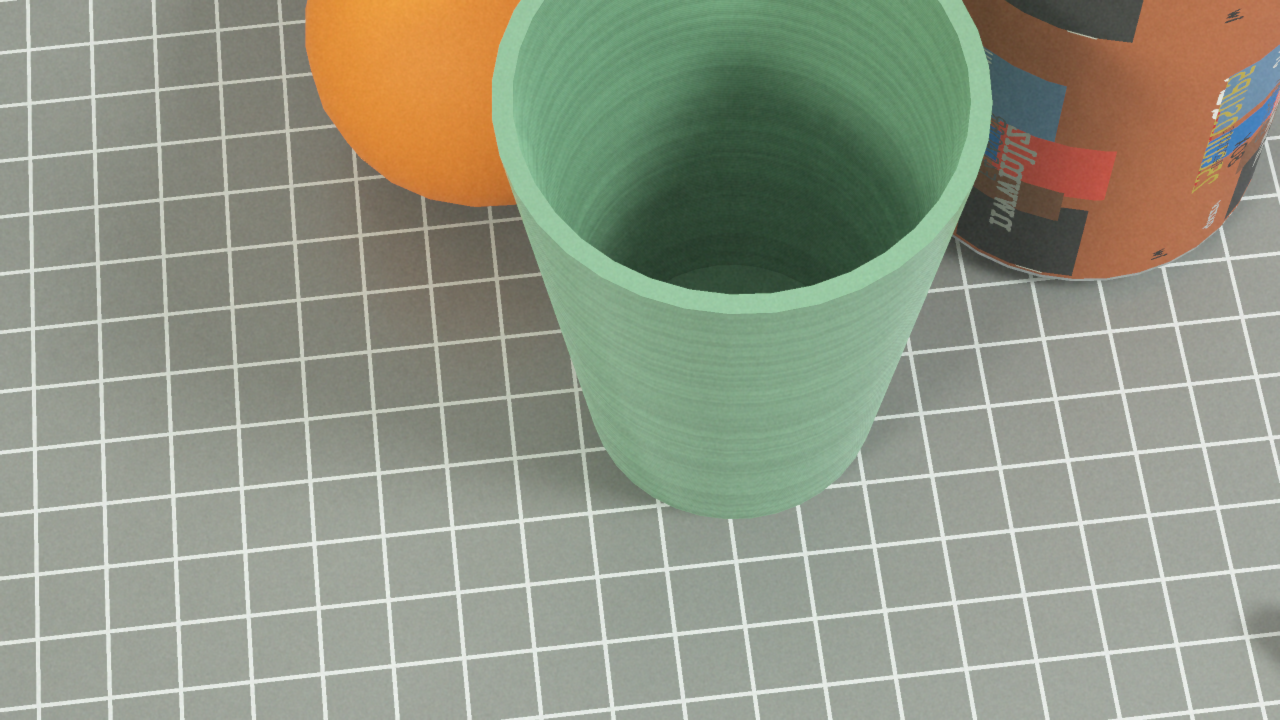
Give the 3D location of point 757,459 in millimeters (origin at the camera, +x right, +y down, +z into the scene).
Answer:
(18, 16, 431)

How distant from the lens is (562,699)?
17.59 inches

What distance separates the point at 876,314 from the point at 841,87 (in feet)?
0.179

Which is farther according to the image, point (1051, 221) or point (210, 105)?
point (210, 105)

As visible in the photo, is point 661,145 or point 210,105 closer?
point 661,145

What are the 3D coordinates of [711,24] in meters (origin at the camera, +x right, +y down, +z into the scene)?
(0.011, -0.052, 0.423)

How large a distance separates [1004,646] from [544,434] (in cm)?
8.5

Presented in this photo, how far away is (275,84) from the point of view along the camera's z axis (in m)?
0.501

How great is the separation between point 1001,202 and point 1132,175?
0.025m

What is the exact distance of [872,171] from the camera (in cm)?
43.6

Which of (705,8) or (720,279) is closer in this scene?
(705,8)

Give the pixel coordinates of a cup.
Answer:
(739, 204)

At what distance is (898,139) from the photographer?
423 millimetres

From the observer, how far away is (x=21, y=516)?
0.463 metres

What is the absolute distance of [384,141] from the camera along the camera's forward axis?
45.5 cm

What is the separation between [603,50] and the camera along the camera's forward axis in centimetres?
41.7

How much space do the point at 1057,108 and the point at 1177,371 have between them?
0.216 feet

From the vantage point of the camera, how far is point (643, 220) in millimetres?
458
